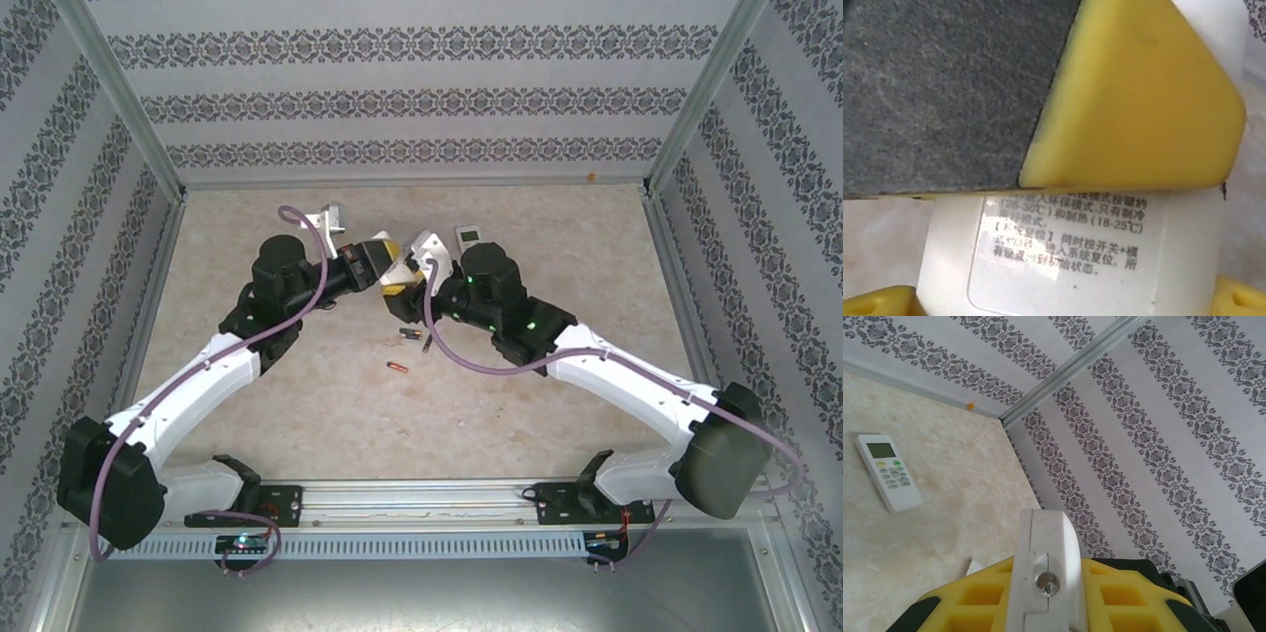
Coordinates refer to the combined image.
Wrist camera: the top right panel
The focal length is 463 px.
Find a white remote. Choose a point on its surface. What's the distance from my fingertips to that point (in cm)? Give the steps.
Where the fingertips would meet: at (1044, 306), depth ≈ 9.3 cm
White remote: at (1071, 256), depth ≈ 7.7 cm
Ahead = object depth − fingertip depth = 7.7 − 9.3 = -1.6 cm
Right of the fingertips ≈ 0.4 cm
Down from the fingertips ≈ -1.5 cm
Total distance = √(ahead² + right² + down²) = √((-1.6)² + 0.4² + (-1.5)²) = 2.2 cm
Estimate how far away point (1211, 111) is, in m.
0.070
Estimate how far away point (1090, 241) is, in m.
0.076
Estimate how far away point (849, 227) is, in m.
0.443
